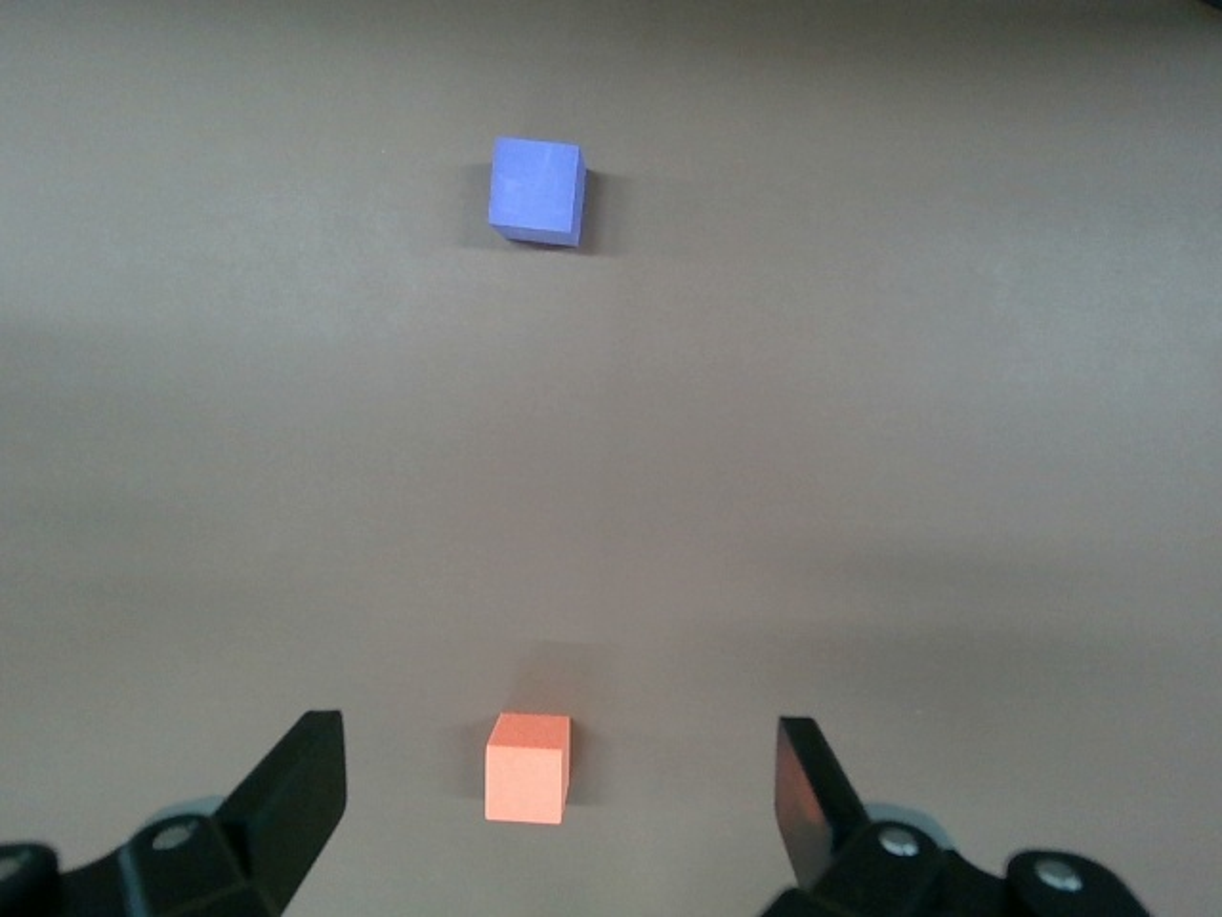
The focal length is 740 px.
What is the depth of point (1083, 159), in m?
0.556
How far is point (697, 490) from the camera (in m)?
0.600
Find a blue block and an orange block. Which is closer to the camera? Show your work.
Blue block: pixel (537, 199), depth ≈ 52.2 cm
Orange block: pixel (527, 744), depth ≈ 58.4 cm
Comparison: 52.2 < 58.4
Answer: blue block
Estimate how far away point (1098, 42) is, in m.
0.545
